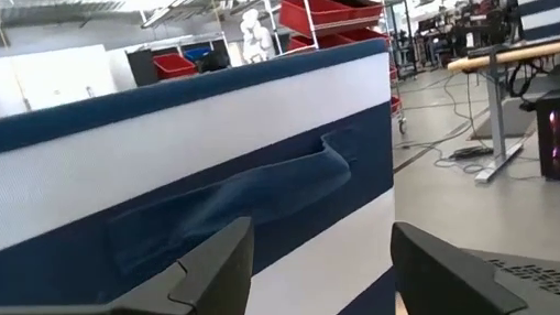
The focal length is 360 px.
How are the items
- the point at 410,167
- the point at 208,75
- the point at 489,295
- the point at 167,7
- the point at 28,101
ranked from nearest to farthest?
the point at 489,295 → the point at 208,75 → the point at 410,167 → the point at 28,101 → the point at 167,7

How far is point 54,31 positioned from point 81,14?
40.7 centimetres

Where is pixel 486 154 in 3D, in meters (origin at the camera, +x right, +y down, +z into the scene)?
(1.656, -0.020, 2.786)

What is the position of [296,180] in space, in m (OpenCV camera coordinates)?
(0.007, 0.010, 0.151)

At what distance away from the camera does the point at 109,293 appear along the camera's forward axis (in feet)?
0.453

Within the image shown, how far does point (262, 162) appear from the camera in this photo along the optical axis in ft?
0.588

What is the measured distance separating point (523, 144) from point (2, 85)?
5.158m

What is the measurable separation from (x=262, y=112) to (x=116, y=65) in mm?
5139

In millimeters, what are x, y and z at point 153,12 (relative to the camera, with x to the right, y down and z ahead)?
(-1772, -2024, 5126)

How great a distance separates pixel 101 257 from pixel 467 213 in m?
2.189

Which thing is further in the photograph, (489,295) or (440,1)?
(440,1)

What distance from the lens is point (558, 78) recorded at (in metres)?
2.272

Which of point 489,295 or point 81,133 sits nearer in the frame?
point 489,295

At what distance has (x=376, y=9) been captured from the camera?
10.679ft

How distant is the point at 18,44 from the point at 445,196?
5000 millimetres

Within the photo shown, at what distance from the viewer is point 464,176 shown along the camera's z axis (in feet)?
8.142

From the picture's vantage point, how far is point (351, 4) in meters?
3.227

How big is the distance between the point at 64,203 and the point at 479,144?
3473 millimetres

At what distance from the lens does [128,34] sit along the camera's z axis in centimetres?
509.2

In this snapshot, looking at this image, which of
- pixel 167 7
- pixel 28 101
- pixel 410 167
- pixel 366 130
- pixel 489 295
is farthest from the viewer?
pixel 167 7

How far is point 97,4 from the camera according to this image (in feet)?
15.602

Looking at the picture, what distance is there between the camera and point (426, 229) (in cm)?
192.6

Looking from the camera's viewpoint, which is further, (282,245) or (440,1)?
(440,1)
